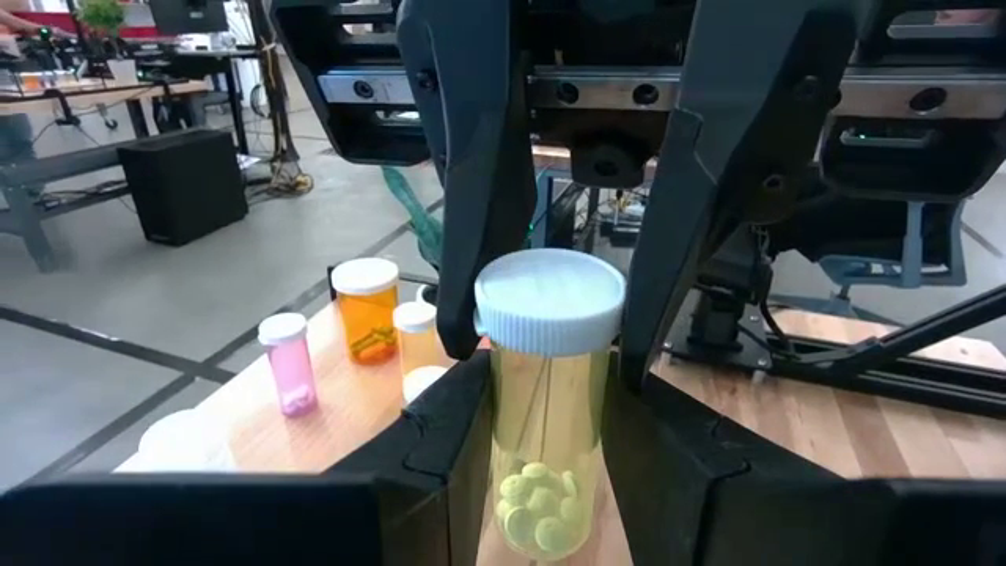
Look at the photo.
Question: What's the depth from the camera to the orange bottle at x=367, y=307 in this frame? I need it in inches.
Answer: 14 in

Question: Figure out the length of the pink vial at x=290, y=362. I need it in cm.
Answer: 7 cm

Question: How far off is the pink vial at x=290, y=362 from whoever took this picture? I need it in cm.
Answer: 31 cm

